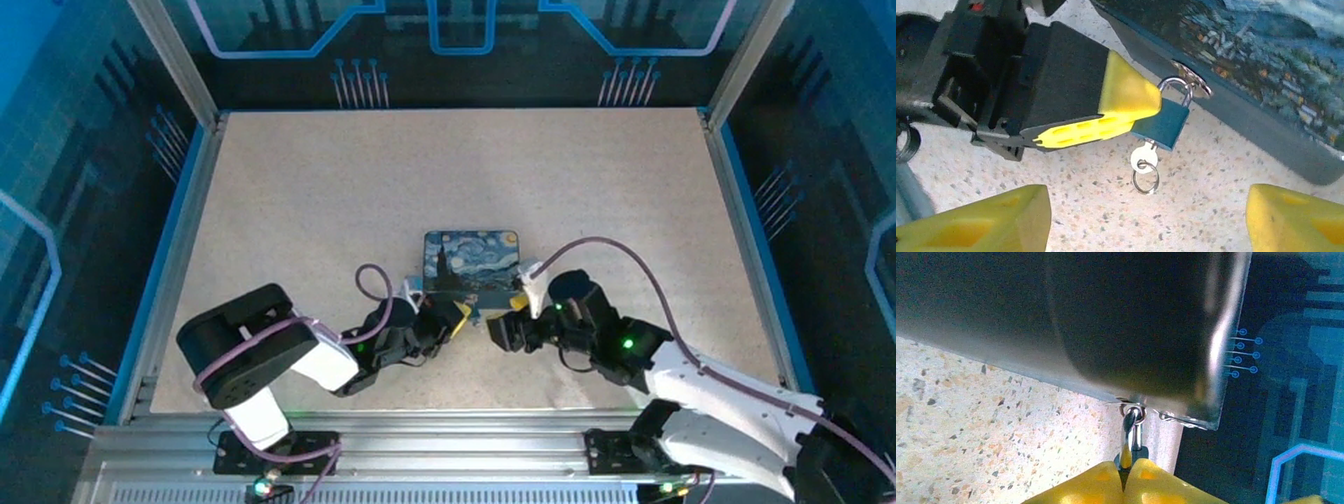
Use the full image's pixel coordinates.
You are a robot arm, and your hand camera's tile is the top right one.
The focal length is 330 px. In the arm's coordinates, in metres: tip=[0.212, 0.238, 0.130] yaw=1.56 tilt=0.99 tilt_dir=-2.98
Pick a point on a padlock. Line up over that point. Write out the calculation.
Padlock: pixel (1171, 122)
Spot straight below the gripper: (1200, 232)
Gap right in the image ≈ -0.005 m
Gap up in the image ≈ 0.050 m
Image right, in the arm's axes = (cos(yaw), sin(yaw)) = (cos(1.56), sin(1.56)) = (0.011, 1.000)
Image up, in the arm's axes = (-sin(yaw), cos(yaw)) = (-1.000, 0.011)
Move = gap right × image right + gap up × image up = -0.005 × (0.011, 1.000) + 0.050 × (-1.000, 0.011) = (-0.050, -0.004) m
Goal = tip + move = (0.212, 0.238) + (-0.050, -0.004) = (0.162, 0.234) m
Distance to move = √((-0.050)² + (-0.004)²) = 0.050 m
Already lined up (within 0.02 m)? 0.050 ≥ 0.02, so no
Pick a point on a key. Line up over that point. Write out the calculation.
Key: pixel (1143, 158)
Spot straight below the gripper: (1200, 232)
Gap right in the image ≈ -0.021 m
Gap up in the image ≈ 0.034 m
Image right, in the arm's axes = (cos(yaw), sin(yaw)) = (cos(1.56), sin(1.56)) = (0.011, 1.000)
Image up, in the arm's axes = (-sin(yaw), cos(yaw)) = (-1.000, 0.011)
Move = gap right × image right + gap up × image up = -0.021 × (0.011, 1.000) + 0.034 × (-1.000, 0.011) = (-0.034, -0.021) m
Goal = tip + move = (0.212, 0.238) + (-0.034, -0.021) = (0.178, 0.217) m
Distance to move = √((-0.034)² + (-0.021)²) = 0.040 m
Already lined up (within 0.02 m)? 0.040 ≥ 0.02, so no
